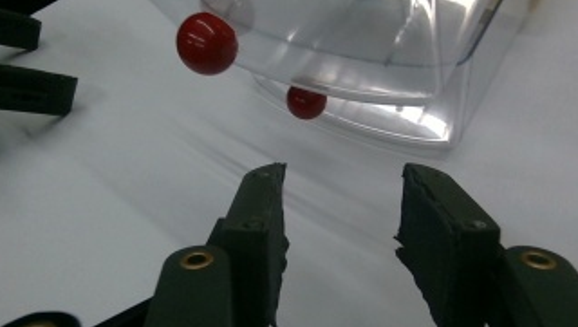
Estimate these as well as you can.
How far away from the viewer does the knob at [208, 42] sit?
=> Roughly 111 mm
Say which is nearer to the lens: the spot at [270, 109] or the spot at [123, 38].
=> The spot at [270, 109]
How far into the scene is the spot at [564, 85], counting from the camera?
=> Roughly 182 mm
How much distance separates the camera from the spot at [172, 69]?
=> Roughly 256 mm
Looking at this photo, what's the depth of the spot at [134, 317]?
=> Roughly 66 mm
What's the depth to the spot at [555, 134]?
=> Roughly 167 mm
